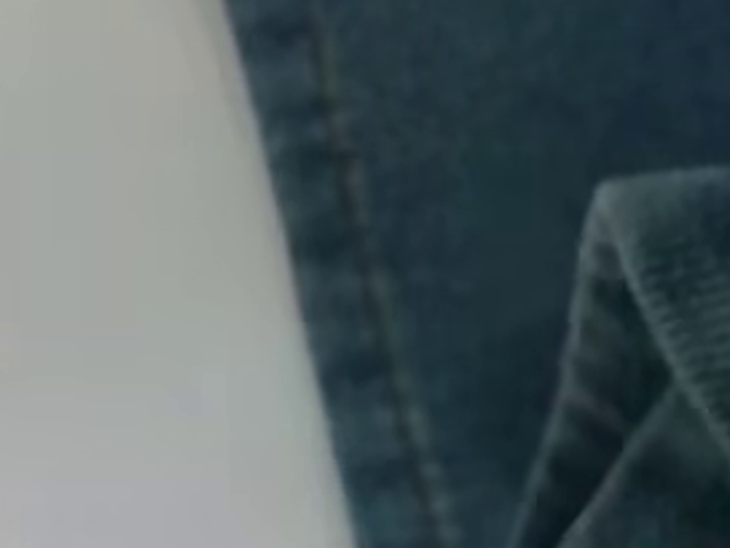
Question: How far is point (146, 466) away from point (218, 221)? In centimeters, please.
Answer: About 4.7 centimeters.

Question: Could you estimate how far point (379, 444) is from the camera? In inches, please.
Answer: About 11.3 inches.

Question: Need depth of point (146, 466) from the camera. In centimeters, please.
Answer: About 30.3 centimeters.

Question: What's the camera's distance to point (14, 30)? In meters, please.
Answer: About 0.321 meters.

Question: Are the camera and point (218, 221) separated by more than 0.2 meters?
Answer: Yes.

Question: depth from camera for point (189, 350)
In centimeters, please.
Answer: About 30.5 centimeters.

